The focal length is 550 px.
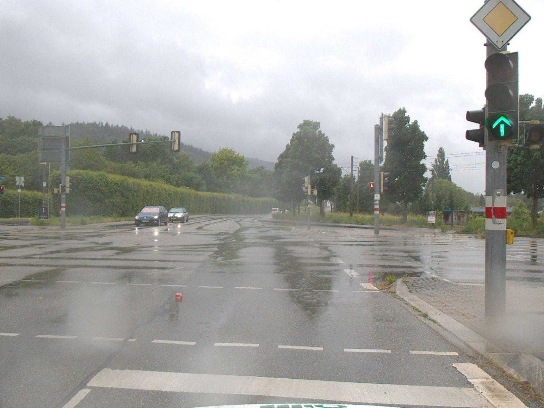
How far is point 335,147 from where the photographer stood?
5468 cm

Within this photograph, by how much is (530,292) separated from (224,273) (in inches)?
239

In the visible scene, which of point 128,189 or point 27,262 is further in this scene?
point 128,189

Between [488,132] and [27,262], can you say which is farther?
[27,262]

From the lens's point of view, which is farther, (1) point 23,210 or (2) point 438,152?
(1) point 23,210

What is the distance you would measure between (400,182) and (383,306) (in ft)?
126

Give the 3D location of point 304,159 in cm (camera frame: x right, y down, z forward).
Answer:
(311, -408, 5303)

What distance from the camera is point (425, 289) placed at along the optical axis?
9766 mm

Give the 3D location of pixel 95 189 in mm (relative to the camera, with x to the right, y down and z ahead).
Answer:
(-15778, -1265, 49108)

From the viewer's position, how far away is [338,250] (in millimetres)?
18547

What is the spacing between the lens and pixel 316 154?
52430 mm

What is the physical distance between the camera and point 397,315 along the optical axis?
766 cm

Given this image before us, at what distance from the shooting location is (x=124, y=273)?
11.9 m

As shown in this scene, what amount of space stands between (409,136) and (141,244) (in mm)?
29385

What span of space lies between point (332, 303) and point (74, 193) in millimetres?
43298

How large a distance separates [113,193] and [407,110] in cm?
2743

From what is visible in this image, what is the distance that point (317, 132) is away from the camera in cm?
5322

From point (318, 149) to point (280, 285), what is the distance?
140 ft

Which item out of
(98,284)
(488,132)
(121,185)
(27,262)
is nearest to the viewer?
(488,132)

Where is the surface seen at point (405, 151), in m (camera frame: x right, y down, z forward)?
(10.90, -4.09, 44.59)

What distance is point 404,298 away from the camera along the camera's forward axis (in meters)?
9.07

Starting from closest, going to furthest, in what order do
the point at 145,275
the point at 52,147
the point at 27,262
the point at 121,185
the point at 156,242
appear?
1. the point at 145,275
2. the point at 27,262
3. the point at 156,242
4. the point at 52,147
5. the point at 121,185

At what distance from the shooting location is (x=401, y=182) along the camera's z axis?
1788 inches
